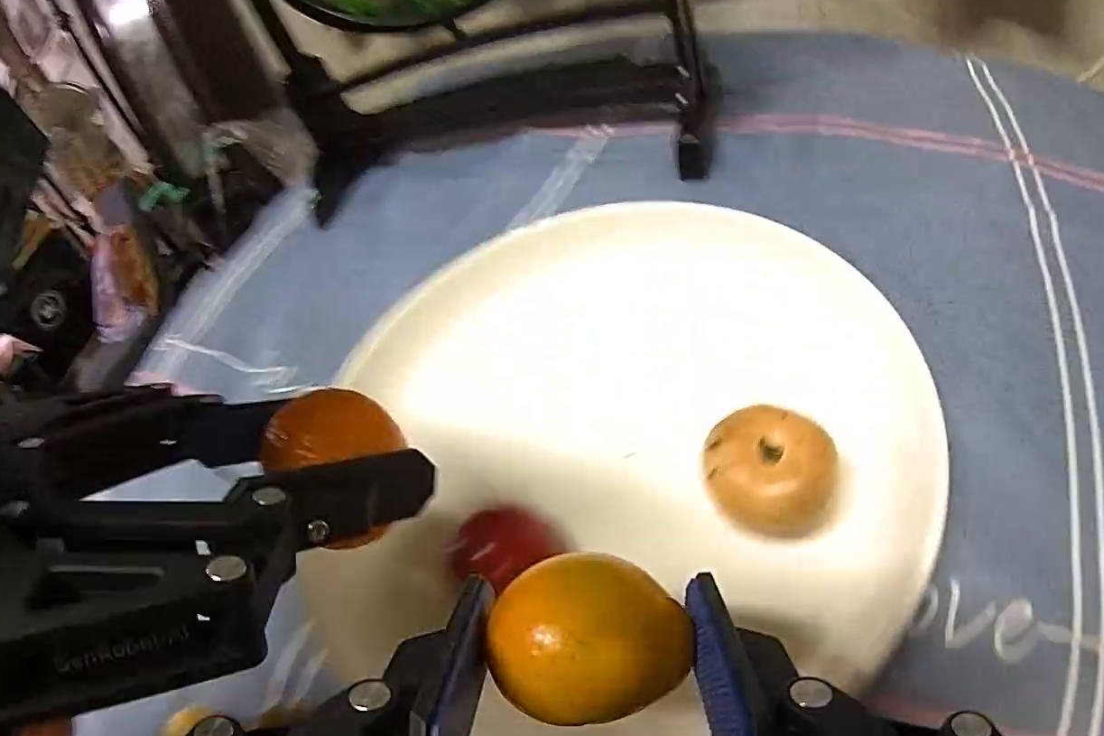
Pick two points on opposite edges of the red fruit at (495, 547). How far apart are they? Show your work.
Actual size: about 3.4 cm
Edge pixels: (454, 575), (539, 519)
Size in the image = sqrt((539 - 454)^2 + (575 - 519)^2) = 102 px
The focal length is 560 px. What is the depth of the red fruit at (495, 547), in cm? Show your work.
Depth = focal length * actual size / size in the image = 560 * 3.4 / 102 = 18.7 cm
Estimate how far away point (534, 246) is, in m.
0.27
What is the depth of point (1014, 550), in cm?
15.1
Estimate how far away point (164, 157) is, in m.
1.23
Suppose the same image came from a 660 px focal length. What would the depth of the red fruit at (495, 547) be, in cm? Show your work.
Depth = focal length * actual size / size in the image = 660 * 3.4 / 102 = 22.0 cm
